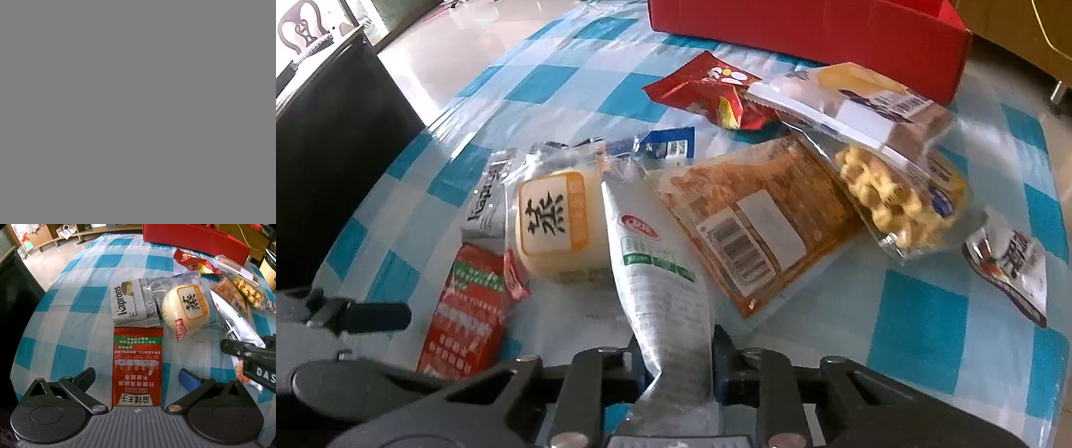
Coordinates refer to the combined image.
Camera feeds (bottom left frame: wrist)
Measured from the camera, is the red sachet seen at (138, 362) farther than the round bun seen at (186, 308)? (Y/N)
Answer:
Y
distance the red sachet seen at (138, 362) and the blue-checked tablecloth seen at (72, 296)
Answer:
About 16.4 centimeters.
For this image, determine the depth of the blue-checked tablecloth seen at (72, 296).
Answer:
It's 20.0 centimeters away.
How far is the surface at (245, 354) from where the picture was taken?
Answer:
9.9 centimeters or so.
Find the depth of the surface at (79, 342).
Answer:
Approximately 16.9 centimeters.
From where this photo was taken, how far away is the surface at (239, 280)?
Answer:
That's 16.5 centimeters.
